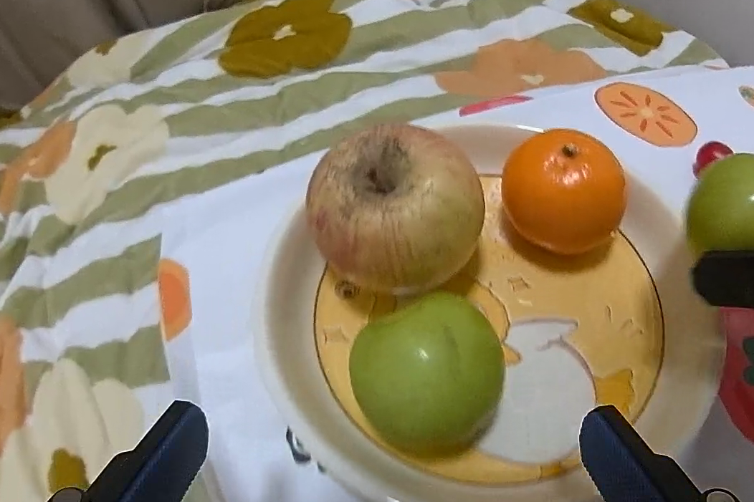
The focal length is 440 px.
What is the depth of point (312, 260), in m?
0.199
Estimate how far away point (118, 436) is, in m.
0.370
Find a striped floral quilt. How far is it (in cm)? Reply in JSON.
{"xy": [112, 143], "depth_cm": 61.2}
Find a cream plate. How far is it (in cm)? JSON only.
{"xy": [284, 372], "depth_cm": 15.5}
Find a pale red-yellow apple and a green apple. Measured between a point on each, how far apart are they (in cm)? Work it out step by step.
Pale red-yellow apple: pixel (395, 208), depth ≈ 15.4 cm
Green apple: pixel (426, 372), depth ≈ 13.5 cm
Difference in the image plane ≈ 5.5 cm
Depth difference = 15.4 − 13.5 = 1.9 cm
Total distance = √(difference in the image plane² + depth difference²) = √(5.5² + 1.9²) = 5.8 cm
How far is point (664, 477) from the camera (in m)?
0.071
